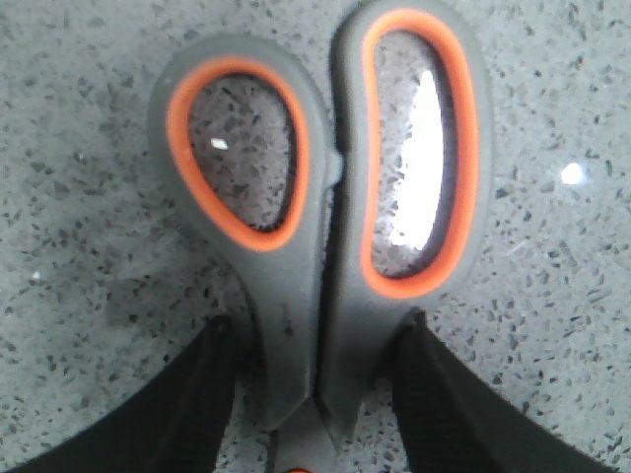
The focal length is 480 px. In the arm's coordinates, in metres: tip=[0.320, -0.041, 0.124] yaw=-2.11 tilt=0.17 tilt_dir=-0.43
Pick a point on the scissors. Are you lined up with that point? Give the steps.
Scissors: at (327, 334)
Spot straight below the gripper: (314, 354)
Offset right in the image ≈ 0.003 m
Offset up in the image ≈ 0.004 m
Image right, in the arm's axes = (cos(yaw), sin(yaw)) = (cos(-2.11), sin(-2.11)) = (-0.513, -0.858)
Image up, in the arm's axes = (-sin(yaw), cos(yaw)) = (0.858, -0.513)
Move = offset right × image right + offset up × image up = 0.003 × (-0.513, -0.858) + 0.004 × (0.858, -0.513) = (0.002, -0.005) m
New position = tip + move = (0.320, -0.041) + (0.002, -0.005) = (0.322, -0.046) m
Length of the move = √(0.002² + (-0.005)²) = 0.005 m
Lined up (within 0.02 m)? 0.005 < 0.02, so yes
